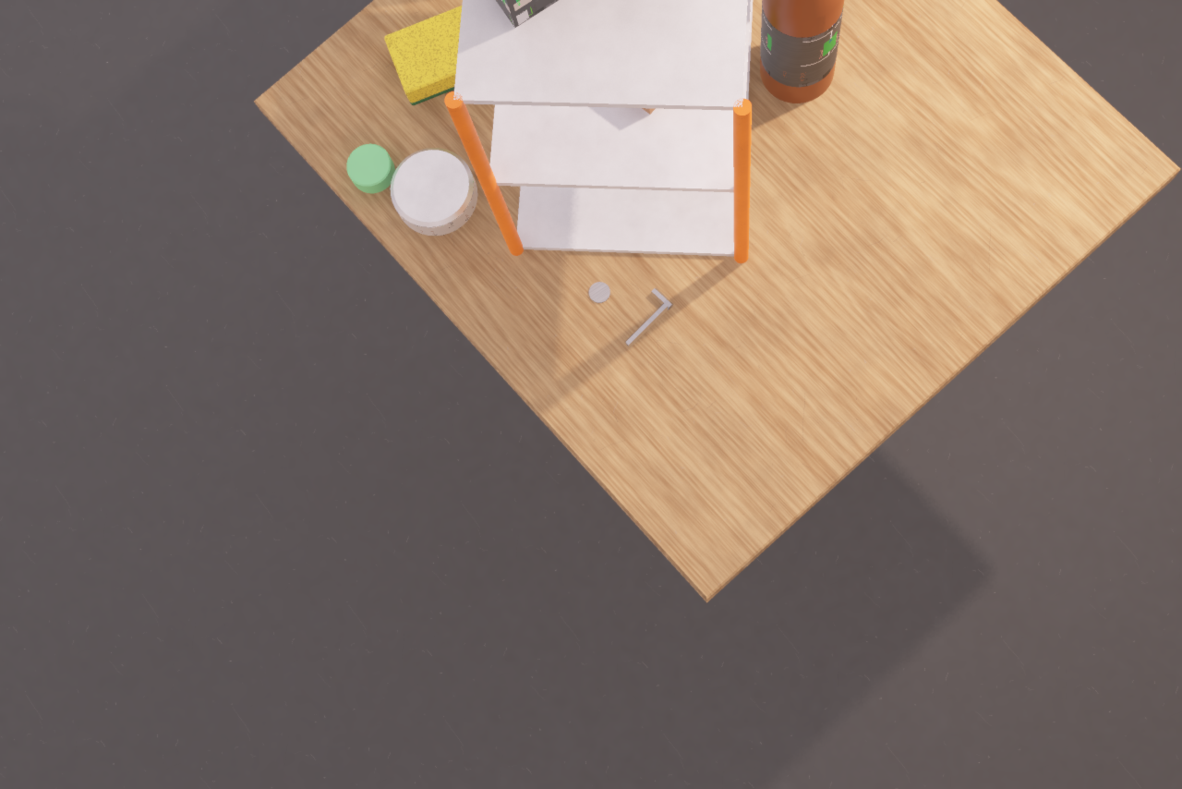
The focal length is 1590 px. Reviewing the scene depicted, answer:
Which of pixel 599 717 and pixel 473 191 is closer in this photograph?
pixel 473 191

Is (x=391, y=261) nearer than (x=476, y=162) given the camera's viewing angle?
No

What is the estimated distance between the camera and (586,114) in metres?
1.432

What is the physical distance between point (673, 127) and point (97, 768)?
4.546 feet

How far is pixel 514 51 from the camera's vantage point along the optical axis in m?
1.255

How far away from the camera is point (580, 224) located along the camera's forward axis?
63.01 inches

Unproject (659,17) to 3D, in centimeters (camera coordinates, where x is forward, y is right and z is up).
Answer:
(125.1, 5.4, 29.7)

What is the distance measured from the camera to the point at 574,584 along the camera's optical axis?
2.267 meters

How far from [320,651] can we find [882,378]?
1.066 meters

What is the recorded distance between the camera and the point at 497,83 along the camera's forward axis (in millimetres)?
1250

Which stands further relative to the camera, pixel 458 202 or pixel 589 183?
pixel 458 202

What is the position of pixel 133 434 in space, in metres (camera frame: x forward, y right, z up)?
(2.378, -0.686, -0.060)

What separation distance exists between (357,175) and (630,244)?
28.8cm

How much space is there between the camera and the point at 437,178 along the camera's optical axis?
159.6cm

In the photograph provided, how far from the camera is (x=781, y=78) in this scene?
1.570 m

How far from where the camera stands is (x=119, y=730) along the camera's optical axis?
227.7 cm

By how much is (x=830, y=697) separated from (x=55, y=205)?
1397 mm
